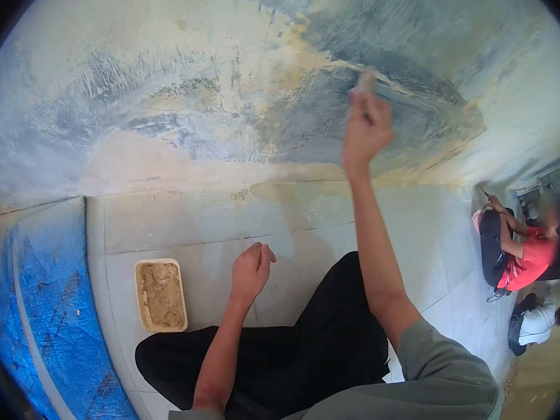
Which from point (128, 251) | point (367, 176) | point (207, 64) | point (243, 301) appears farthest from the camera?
point (128, 251)

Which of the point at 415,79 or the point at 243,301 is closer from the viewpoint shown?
the point at 415,79

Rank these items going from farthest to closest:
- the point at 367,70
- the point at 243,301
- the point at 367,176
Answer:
the point at 243,301, the point at 367,176, the point at 367,70

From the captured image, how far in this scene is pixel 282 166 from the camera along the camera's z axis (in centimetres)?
55.1

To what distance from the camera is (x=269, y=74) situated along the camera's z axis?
264 millimetres

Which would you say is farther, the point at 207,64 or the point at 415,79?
the point at 415,79

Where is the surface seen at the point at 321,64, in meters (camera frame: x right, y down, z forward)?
(0.057, -0.209, 0.254)

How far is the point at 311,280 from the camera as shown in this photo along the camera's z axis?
56.4 centimetres

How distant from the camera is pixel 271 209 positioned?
60.7cm

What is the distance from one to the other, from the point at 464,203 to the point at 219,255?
1248 mm

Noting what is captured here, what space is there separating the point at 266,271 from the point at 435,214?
32.15 inches

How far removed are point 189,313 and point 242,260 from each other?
0.833 ft

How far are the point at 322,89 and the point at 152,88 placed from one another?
10.29 inches

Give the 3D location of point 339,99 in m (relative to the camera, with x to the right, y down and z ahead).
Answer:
(0.102, -0.193, 0.332)

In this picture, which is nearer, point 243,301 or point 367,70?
point 367,70

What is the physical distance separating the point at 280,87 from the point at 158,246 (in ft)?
1.52

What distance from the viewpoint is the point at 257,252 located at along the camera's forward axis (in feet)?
1.37

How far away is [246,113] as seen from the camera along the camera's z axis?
33.8 cm

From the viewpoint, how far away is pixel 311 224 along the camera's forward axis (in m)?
0.62

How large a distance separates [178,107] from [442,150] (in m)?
0.75

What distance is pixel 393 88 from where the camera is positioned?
0.30 m

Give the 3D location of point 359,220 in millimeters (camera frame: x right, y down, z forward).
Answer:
(134, 17, 347)

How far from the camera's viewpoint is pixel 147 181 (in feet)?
1.56
